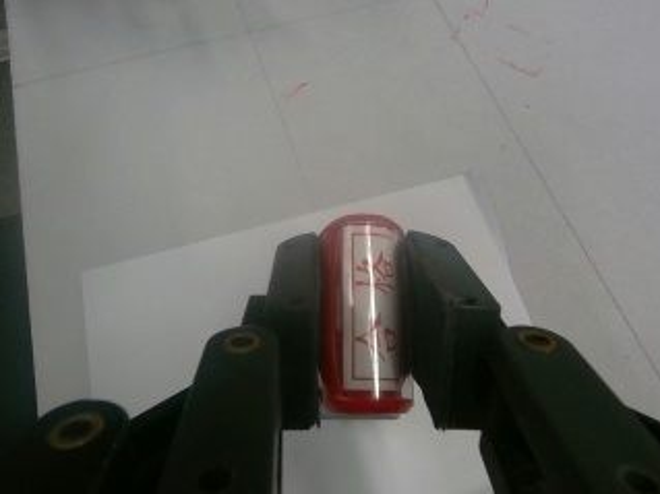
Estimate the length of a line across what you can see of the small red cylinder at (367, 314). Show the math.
Real size ≈ 4.0 cm
Endpoints: (367, 215), (367, 414)
Size in pixels = 414 - 215 = 199 px
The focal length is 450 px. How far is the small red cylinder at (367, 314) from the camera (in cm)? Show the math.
Distance = focal length × real size / size in pixels = 450 × 4.0 / 199 = 9.0 cm
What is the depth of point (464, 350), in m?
0.07
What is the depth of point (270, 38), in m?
0.21
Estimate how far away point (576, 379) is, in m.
0.06
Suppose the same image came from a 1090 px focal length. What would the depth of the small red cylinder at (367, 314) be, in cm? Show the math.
Distance = focal length × real size / size in pixels = 1090 × 4.0 / 199 = 21.9 cm
